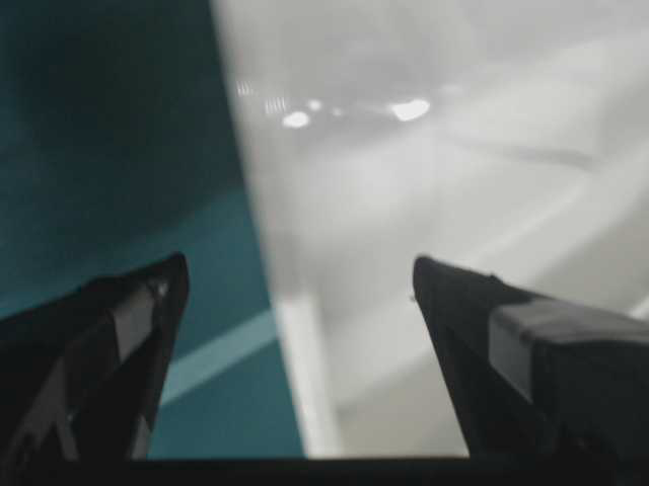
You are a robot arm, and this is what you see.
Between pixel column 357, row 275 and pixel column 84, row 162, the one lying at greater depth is pixel column 357, row 275.
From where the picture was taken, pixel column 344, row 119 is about 19.7 cm away.
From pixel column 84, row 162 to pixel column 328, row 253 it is 8.6 cm.
